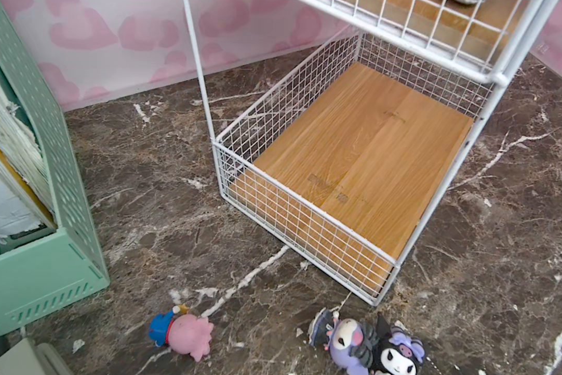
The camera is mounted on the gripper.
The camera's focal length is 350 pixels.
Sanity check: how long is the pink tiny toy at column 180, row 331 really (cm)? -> It's about 5.0 cm long.
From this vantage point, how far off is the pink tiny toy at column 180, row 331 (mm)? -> The camera is 286 mm from the pink tiny toy at column 180, row 331.
